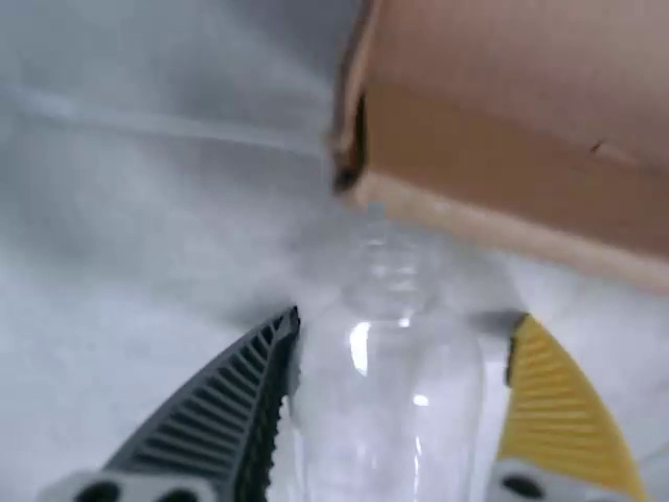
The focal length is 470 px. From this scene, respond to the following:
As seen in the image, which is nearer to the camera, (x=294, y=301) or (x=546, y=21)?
(x=546, y=21)

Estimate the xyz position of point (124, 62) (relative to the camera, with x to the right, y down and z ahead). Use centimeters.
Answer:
(-4.6, -4.1, 10.2)

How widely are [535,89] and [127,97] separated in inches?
3.52

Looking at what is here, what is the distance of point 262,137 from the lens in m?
0.108

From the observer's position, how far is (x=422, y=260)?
4.77 inches

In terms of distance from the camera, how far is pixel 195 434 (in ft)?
0.282

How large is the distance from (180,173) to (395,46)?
5.7 centimetres

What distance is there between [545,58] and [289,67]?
0.054m

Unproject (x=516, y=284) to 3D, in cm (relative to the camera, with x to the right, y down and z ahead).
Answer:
(4.7, 0.9, 12.5)

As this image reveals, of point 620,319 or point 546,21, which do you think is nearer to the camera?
point 546,21

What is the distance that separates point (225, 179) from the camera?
0.370ft

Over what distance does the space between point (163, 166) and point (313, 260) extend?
4.3cm

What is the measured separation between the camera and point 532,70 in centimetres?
10.1

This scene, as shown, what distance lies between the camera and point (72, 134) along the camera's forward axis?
10.9 cm

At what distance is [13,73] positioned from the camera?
0.102m

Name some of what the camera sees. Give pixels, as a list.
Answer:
- uncapped bottle (398, 418)

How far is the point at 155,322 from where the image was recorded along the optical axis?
131 mm
